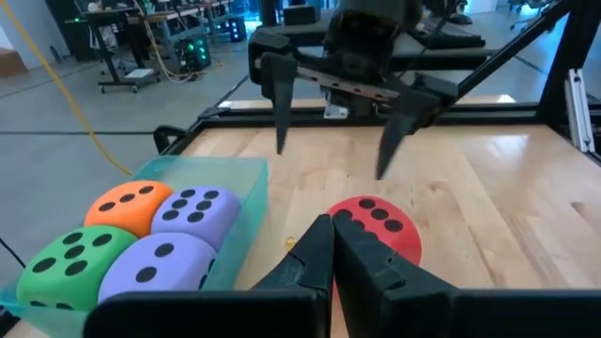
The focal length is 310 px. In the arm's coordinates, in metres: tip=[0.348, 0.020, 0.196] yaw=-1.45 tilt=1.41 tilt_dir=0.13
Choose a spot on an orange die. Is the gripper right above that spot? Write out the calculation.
Orange die: pixel (124, 209)
Where the gripper would land: below the image
Gap right in the image ≈ -0.211 m
Gap up in the image ≈ 0.179 m
Image right, in the arm's axes = (cos(yaw), sin(yaw)) = (cos(-1.45), sin(-1.45)) = (0.121, -0.993)
Image up, in the arm's axes = (-sin(yaw), cos(yaw)) = (0.993, 0.121)
Move = gap right · image right + gap up · image up = -0.211 · (0.121, -0.993) + 0.179 · (0.993, 0.121) = (0.152, 0.231) m
Goal = tip + move = (0.348, 0.020) + (0.152, 0.231) = (0.500, 0.251) m
Length of the move = √(0.152² + 0.231²) = 0.277 m
Lined up (within 0.02 m)? 0.277 ≥ 0.02, so no
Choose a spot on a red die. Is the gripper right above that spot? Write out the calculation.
Red die: pixel (372, 211)
Where the gripper would land: below the image
Gap right in the image ≈ 0.049 m
Gap up in the image ≈ 0.152 m
Image right, in the arm's axes = (cos(yaw), sin(yaw)) = (cos(-1.45), sin(-1.45)) = (0.121, -0.993)
Image up, in the arm's axes = (-sin(yaw), cos(yaw)) = (0.993, 0.121)
Move = gap right · image right + gap up · image up = 0.049 · (0.121, -0.993) + 0.152 · (0.993, 0.121) = (0.157, -0.030) m
Goal = tip + move = (0.348, 0.020) + (0.157, -0.030) = (0.505, -0.010) m
Length of the move = √(0.157² + (-0.030)²) = 0.160 m
Lined up (within 0.02 m)? 0.160 ≥ 0.02, so no
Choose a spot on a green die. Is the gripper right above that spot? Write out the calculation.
Green die: pixel (63, 273)
Where the gripper would land: below the image
Gap right in the image ≈ -0.223 m
Gap up in the image ≈ 0.096 m
Image right, in the arm's axes = (cos(yaw), sin(yaw)) = (cos(-1.45), sin(-1.45)) = (0.121, -0.993)
Image up, in the arm's axes = (-sin(yaw), cos(yaw)) = (0.993, 0.121)
Move = gap right · image right + gap up · image up = -0.223 · (0.121, -0.993) + 0.096 · (0.993, 0.121) = (0.068, 0.233) m
Goal = tip + move = (0.348, 0.020) + (0.068, 0.233) = (0.416, 0.253) m
Length of the move = √(0.068² + 0.233²) = 0.243 m
Lined up (within 0.02 m)? 0.243 ≥ 0.02, so no
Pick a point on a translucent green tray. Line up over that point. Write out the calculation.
Translucent green tray: pixel (238, 174)
Where the gripper would land: below the image
Gap right in the image ≈ -0.114 m
Gap up in the image ≈ 0.303 m
Image right, in the arm's axes = (cos(yaw), sin(yaw)) = (cos(-1.45), sin(-1.45)) = (0.121, -0.993)
Image up, in the arm's axes = (-sin(yaw), cos(yaw)) = (0.993, 0.121)
Move = gap right · image right + gap up · image up = -0.114 · (0.121, -0.993) + 0.303 · (0.993, 0.121) = (0.287, 0.150) m
Goal = tip + move = (0.348, 0.020) + (0.287, 0.150) = (0.635, 0.170) m
Length of the move = √(0.287² + 0.150²) = 0.324 m
Lined up before moving (within 0.02 m)? 0.324 ≥ 0.02, so no
